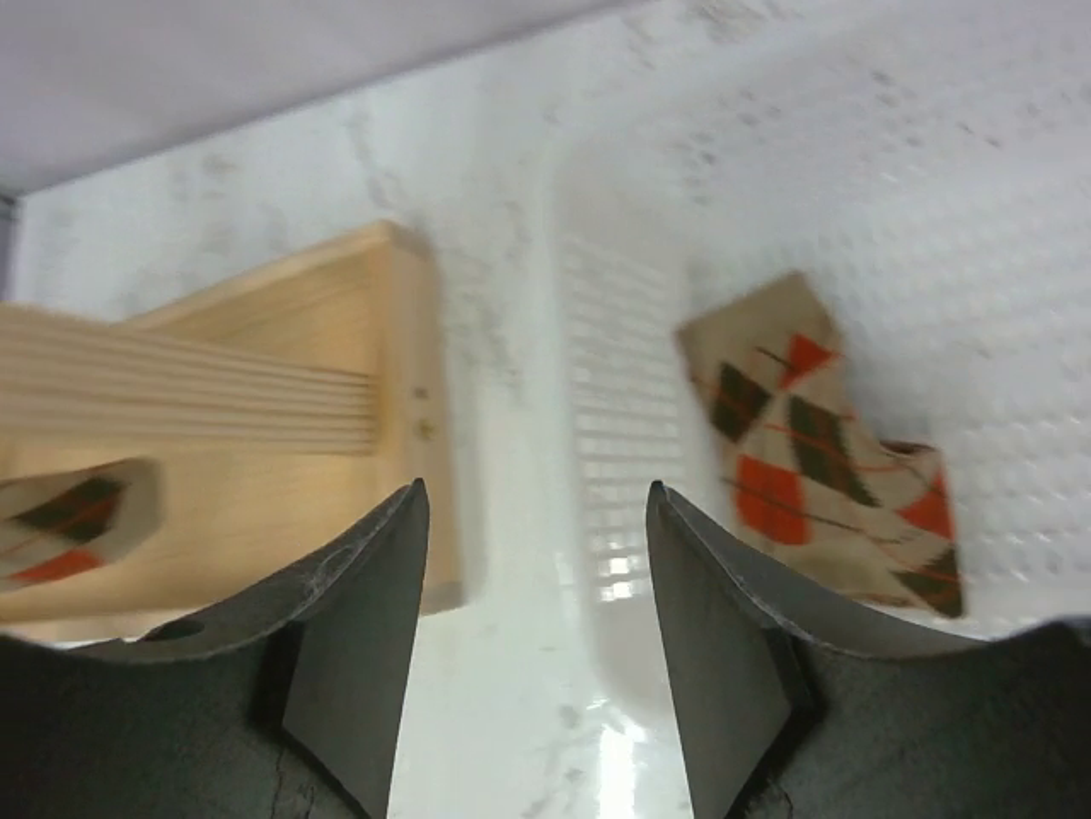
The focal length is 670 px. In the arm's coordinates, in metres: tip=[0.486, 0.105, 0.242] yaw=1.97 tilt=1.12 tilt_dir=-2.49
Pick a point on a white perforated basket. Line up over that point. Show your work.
White perforated basket: pixel (955, 256)
Spot straight below the gripper: (729, 525)
Offset right in the picture ~ 0.114 m
Offset up in the picture ~ 0.123 m
Picture right, in the arm's axes = (cos(yaw), sin(yaw)) = (cos(1.97), sin(1.97)) = (-0.389, 0.921)
Picture up, in the arm's axes = (-sin(yaw), cos(yaw)) = (-0.921, -0.389)
Move = offset right * picture right + offset up * picture up = 0.114 * (-0.389, 0.921) + 0.123 * (-0.921, -0.389) = (-0.158, 0.057) m
Goal = tip + move = (0.486, 0.105) + (-0.158, 0.057) = (0.328, 0.162) m
Distance to move = sqrt((-0.158)**2 + 0.057**2) = 0.168 m
Lined up before the move (within 0.02 m)? 0.168 >= 0.02, so no
